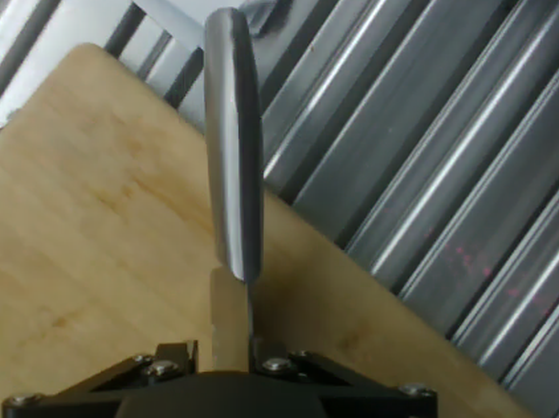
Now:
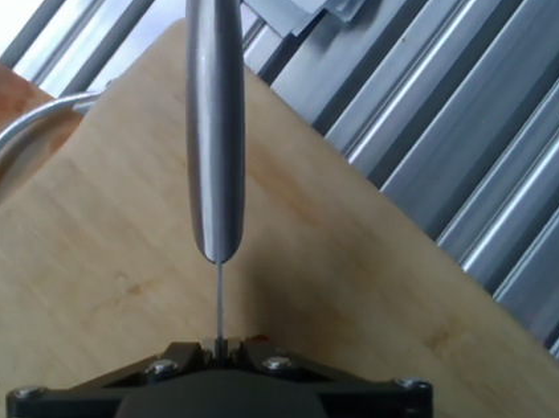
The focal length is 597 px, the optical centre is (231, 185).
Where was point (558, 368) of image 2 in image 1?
[459, 358]
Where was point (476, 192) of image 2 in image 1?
[384, 198]
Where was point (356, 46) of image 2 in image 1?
[267, 56]
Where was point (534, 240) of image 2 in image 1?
[439, 240]
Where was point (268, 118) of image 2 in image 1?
[178, 145]
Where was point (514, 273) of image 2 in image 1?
[420, 271]
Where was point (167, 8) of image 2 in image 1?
[65, 26]
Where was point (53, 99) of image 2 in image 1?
out of view
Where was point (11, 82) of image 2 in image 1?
out of view
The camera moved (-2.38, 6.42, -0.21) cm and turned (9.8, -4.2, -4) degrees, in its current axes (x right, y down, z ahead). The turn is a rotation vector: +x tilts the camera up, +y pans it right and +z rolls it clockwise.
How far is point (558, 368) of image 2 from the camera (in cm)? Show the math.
Match in image 1: (459, 358)
Lens distortion: small
Corrected for the turn = (459, 358) rotated by (-9.8, 4.2, 4) degrees = (512, 503)
Disparity in y = 503 - 368 = 135 px
Pixels from centre = 503 - 185 = 318 px
Depth = (focal length * move down - pixels from centre * move ahead) / disparity = (597 * 6.42 - 318 * (-0.21)) / 135 = (3832.74 - (-66.78)) / 135 = 3899.52 / 135 = 28.9 cm
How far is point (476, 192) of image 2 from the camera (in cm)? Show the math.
Match in image 1: (384, 198)
Lens distortion: small
Corrected for the turn = (384, 198) rotated by (-9.8, 4.2, 4) degrees = (430, 316)
Disparity in y = 316 - 192 = 124 px
Pixels from centre = 316 - 185 = 131 px
Depth = (focal length * move down - pixels from centre * move ahead) / disparity = (597 * 6.42 - 131 * (-0.21)) / 124 = (3832.74 - (-27.51)) / 124 = 3860.25 / 124 = 31.1 cm
